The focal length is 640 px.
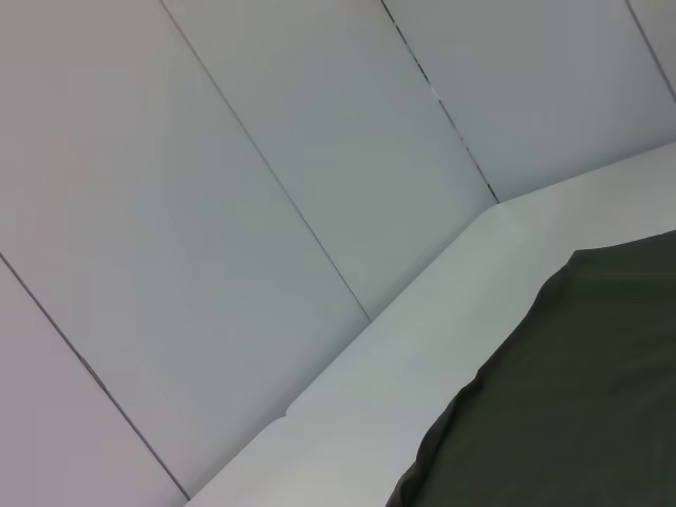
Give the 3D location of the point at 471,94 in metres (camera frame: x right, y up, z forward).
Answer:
(0.224, 0.285, 1.130)

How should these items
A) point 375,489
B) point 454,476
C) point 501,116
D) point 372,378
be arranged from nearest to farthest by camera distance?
point 454,476
point 375,489
point 372,378
point 501,116

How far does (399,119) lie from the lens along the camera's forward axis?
1.145 meters

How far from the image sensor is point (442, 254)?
1144 mm

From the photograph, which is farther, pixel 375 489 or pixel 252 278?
pixel 252 278

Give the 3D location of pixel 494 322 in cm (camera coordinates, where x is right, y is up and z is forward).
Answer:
(17.6, -7.7, 74.9)

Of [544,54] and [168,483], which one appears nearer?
[168,483]

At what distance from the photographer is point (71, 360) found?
2.660 ft

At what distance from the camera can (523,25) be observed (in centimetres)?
99.3

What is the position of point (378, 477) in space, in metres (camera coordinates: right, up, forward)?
(0.033, -0.208, 0.604)

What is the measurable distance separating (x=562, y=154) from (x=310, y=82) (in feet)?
1.429

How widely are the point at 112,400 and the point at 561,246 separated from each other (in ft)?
2.016

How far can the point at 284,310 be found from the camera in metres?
0.984

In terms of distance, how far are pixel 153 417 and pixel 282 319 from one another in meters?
0.232

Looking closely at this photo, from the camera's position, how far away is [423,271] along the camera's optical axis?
3.742ft

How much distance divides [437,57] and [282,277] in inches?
19.12

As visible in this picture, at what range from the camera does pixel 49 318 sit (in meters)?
0.802

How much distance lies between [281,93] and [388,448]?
60.5cm

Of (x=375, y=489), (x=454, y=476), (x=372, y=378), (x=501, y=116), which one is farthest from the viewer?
(x=501, y=116)

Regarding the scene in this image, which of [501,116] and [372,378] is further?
[501,116]

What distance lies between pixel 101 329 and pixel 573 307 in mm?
577

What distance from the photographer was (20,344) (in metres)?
0.781

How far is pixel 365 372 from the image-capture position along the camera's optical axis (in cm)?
86.1
